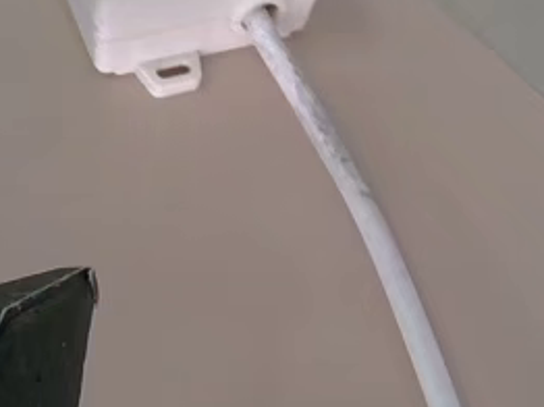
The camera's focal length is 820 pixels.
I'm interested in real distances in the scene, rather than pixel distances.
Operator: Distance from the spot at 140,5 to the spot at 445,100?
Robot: 9.4 cm
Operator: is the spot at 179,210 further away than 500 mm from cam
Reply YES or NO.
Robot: NO
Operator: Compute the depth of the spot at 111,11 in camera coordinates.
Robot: 18.8 cm from the camera.
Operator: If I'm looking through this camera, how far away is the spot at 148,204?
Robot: It's 20.7 cm away.
